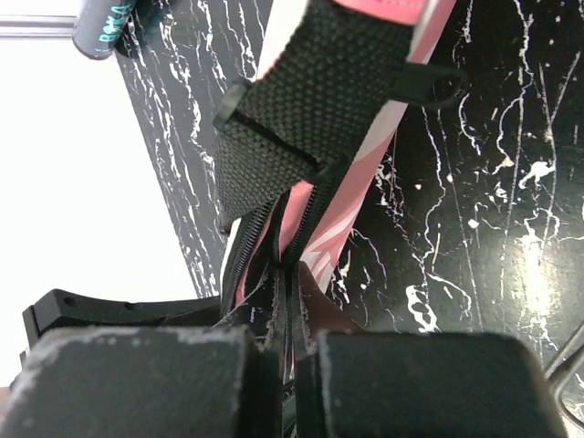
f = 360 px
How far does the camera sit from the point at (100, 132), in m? 0.679 m.
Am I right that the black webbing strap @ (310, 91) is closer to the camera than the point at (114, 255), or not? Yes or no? Yes.
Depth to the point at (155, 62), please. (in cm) 55.1 cm.
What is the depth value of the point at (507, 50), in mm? 205 mm.
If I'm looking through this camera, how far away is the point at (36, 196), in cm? 61.7 cm.
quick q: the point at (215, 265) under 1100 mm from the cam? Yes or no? Yes.
